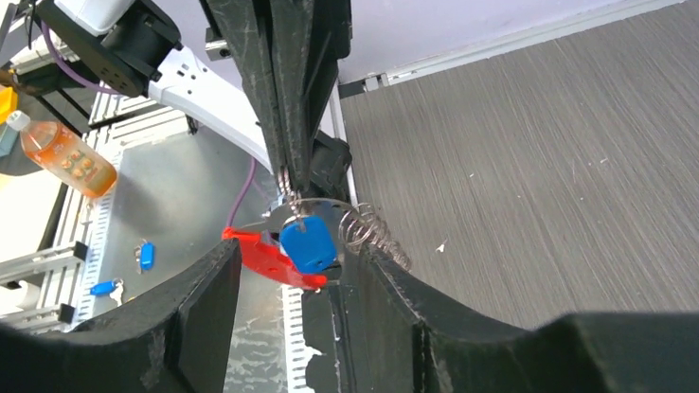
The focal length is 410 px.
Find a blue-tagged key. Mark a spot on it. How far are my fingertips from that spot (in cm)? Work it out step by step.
Where the fingertips would meet: at (297, 250), depth ~ 14.9 cm
Blue-tagged key: at (307, 241), depth ~ 18.4 cm
Forward = object depth - fingertip depth = 18.4 - 14.9 = 3.5 cm
Right of the fingertips ~ 0.4 cm
Down from the fingertips ~ 0.0 cm
Distance = sqrt(forward**2 + right**2 + down**2) = sqrt(3.5**2 + 0.4**2 + 0.0**2) = 3.5 cm
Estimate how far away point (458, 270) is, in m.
0.53
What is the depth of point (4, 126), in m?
2.50
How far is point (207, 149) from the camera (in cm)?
78.3
